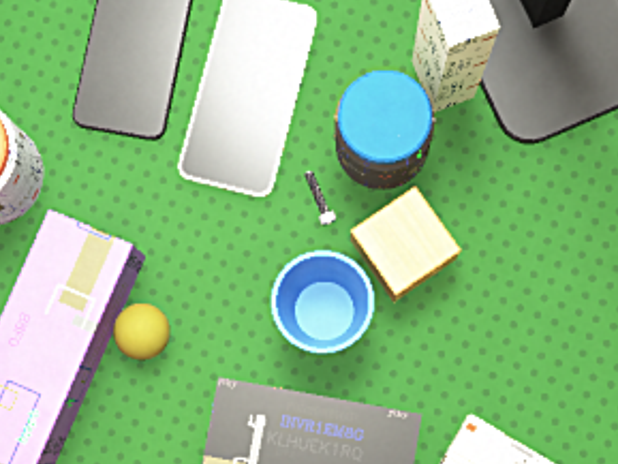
Please compute the straight-line distance between the phone @ (249, 93) and the ball @ (142, 332). (in millimetres) A rough figure will do. Format: JSON Answer: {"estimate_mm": 207}
Estimate depth: the surface at (199, 99). (in millimetres) A rough figure will do. Format: JSON Answer: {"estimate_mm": 1086}
how far away is the surface at (454, 381) from the camera in this shot
(in millimetres) A rough figure will do. Format: JSON Answer: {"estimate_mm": 1057}
how far away is the surface at (199, 99) from the box @ (39, 366)
(in millimetres) A rough figure will do. Format: JSON Answer: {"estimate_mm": 245}
depth of the ball @ (142, 332)
(in millimetres) A rough figure will do. Format: JSON Answer: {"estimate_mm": 1027}
Guess how far the phone @ (249, 93) is from the lens. (in millimetres) A rough figure will do. Format: JSON Answer: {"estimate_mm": 1086}
So how far away from us is the surface at (255, 33) in this picture, in millimetres? A rough figure will do. Format: JSON Answer: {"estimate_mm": 1093}
What is the direct line distance between the block @ (405, 244) and the surface at (255, 33), in millimetres? A rough figure will do. Format: JSON Answer: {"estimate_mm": 214}
